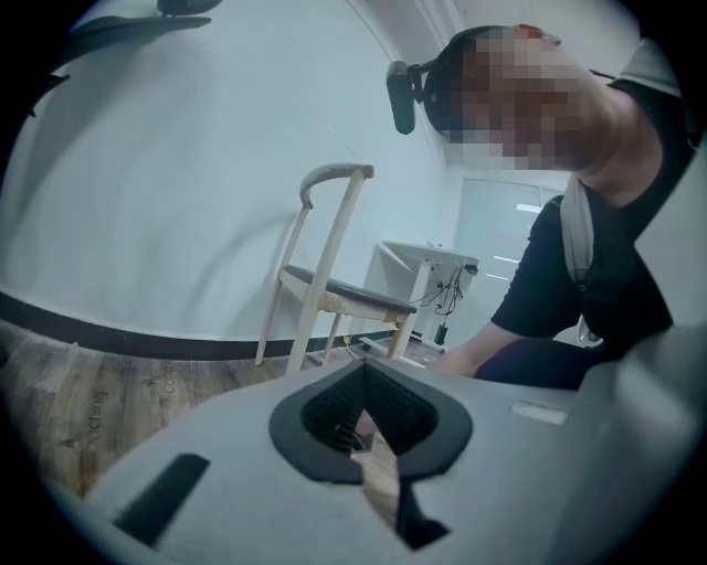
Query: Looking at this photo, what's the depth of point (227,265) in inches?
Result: 18.3 inches
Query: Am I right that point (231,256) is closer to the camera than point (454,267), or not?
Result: Yep
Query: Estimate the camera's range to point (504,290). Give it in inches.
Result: 59.6 inches
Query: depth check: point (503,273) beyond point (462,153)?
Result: Nope
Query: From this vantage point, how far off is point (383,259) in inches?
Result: 47.2 inches
